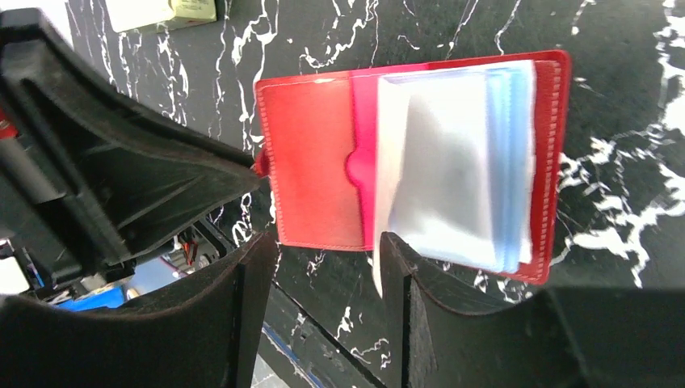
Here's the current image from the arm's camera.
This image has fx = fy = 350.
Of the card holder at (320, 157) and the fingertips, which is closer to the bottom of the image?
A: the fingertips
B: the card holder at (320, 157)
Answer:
A
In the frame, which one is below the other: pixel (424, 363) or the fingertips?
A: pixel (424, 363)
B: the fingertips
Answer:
A
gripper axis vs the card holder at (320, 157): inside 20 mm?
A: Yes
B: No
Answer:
A
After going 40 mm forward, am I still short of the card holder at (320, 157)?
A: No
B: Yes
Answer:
B
